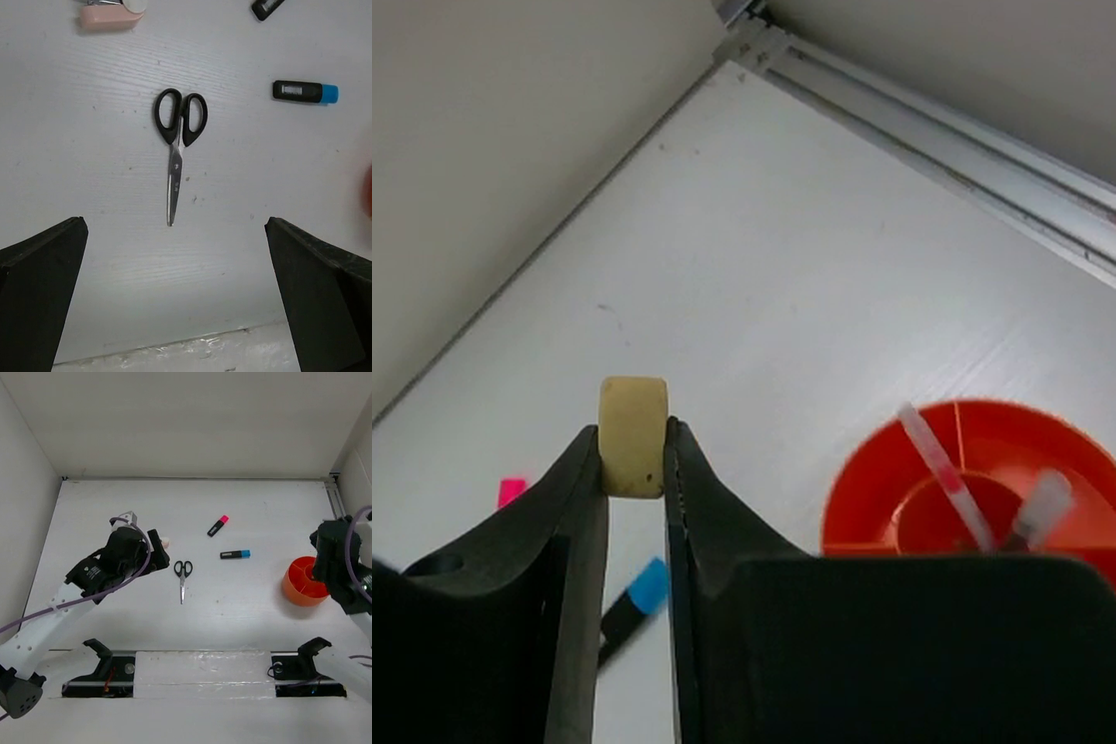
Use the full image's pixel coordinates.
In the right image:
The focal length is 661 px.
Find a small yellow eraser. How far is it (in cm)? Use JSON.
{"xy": [634, 435], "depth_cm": 12.6}
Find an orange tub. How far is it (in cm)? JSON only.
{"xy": [858, 498], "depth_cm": 35.7}
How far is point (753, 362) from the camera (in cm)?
51.8
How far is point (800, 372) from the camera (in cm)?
49.5
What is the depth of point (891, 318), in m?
0.47
